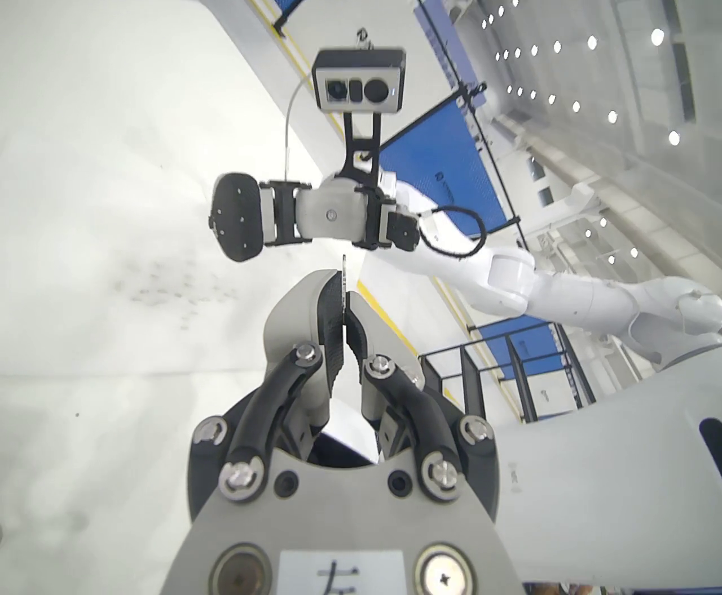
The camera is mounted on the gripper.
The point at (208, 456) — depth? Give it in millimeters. 63 mm
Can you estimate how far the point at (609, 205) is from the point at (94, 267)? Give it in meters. 7.059 m
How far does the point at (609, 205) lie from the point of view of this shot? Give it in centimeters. 479.0 cm
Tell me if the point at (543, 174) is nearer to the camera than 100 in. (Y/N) N
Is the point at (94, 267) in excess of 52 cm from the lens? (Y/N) N
